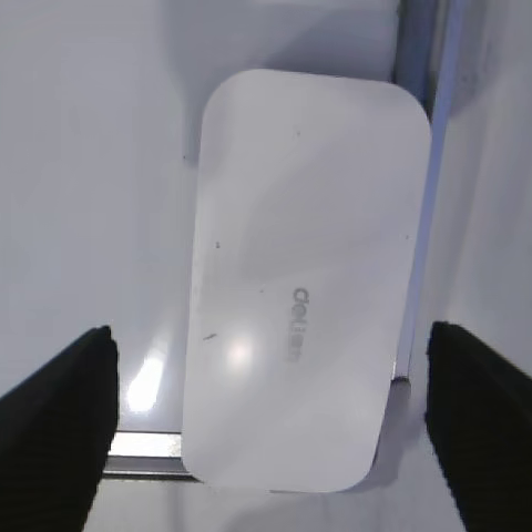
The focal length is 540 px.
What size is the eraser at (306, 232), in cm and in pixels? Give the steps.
Physical size ≈ 13.3 cm
Edge pixels: (280, 490), (322, 76)
Size in pixels = √((322 − 280)² + (490 − 76)²) = 416 px
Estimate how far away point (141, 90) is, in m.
0.172
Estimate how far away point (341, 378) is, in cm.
16.6
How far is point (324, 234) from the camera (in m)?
0.154
